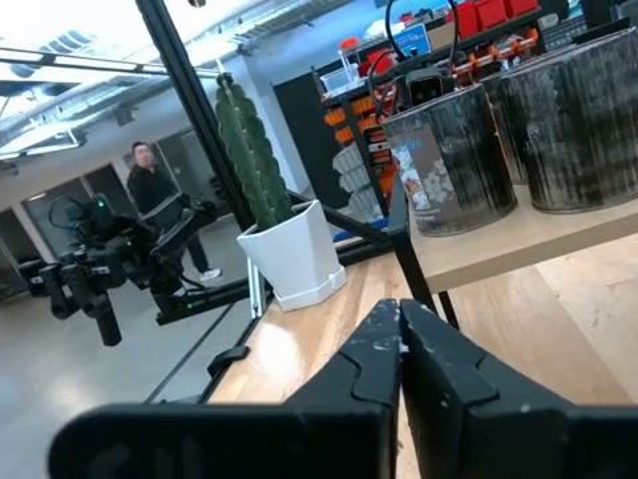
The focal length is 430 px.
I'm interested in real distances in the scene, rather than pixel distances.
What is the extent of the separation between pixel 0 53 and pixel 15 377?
100.56 inches

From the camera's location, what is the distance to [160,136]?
15.197 ft

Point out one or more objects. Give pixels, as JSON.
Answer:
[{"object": "person", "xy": [144, 173]}]

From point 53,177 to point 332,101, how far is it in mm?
3325

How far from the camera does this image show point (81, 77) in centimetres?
440.6

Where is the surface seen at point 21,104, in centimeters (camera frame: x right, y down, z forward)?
(-286.9, -130.8, 438.0)

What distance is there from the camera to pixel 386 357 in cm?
7.1

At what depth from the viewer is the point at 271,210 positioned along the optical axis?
0.681 m

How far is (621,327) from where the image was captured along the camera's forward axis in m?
0.347

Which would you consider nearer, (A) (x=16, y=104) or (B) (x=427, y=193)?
(B) (x=427, y=193)

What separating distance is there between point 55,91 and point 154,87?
0.910m

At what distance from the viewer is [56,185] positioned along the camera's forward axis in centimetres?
459.9

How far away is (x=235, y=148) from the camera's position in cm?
67.4

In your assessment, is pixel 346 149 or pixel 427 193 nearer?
pixel 427 193

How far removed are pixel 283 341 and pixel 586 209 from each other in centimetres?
45.1

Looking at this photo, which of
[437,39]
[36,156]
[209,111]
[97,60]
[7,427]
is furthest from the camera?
[36,156]

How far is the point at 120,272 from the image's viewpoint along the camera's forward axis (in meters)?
0.879

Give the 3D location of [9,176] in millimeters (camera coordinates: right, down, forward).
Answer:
(-3078, -630, 4519)
